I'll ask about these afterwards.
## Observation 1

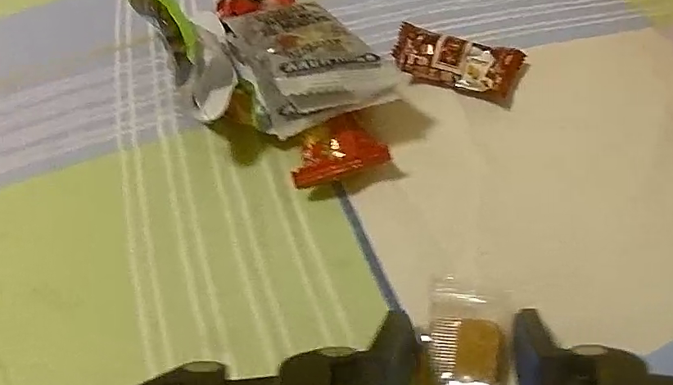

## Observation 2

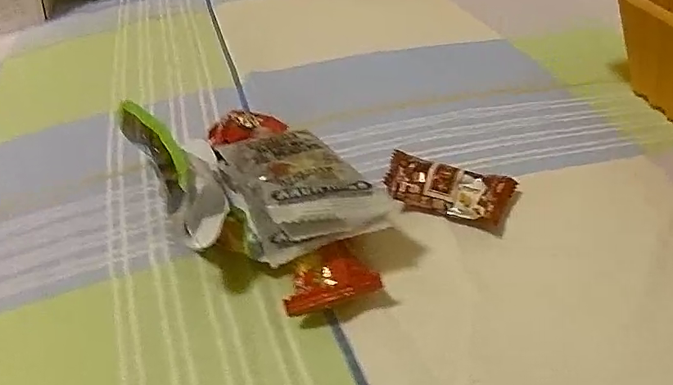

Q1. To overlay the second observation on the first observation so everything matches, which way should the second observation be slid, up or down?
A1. up

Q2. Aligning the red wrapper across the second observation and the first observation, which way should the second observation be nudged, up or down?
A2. up

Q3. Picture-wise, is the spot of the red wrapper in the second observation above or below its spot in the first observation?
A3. below

